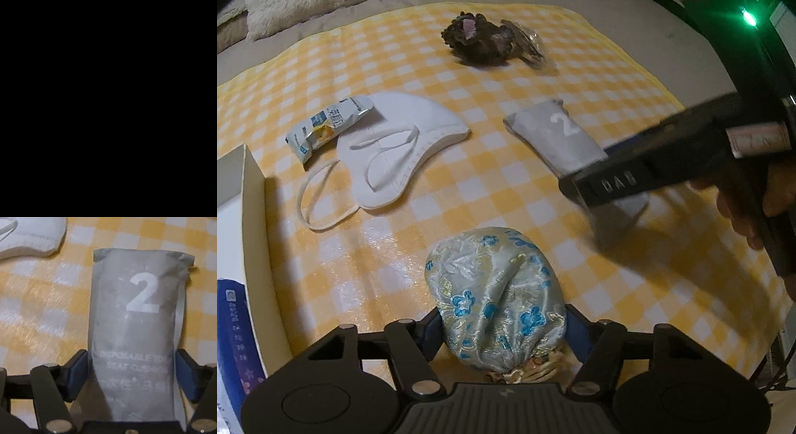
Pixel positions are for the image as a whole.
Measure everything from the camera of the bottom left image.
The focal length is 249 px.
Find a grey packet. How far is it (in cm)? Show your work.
Position in the image: (138, 315)
Opposite edges: (88, 334), (179, 339)
Span in the image = √((179 - 88)² + (339 - 334)²) = 91 px
Physical span ≈ 5.5 cm
Depth = focal length × physical span / span in the image = 249 × 5.5 / 91 = 15.0 cm
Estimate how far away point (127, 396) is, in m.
0.13
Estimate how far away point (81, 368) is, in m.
0.12
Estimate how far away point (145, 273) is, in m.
0.15
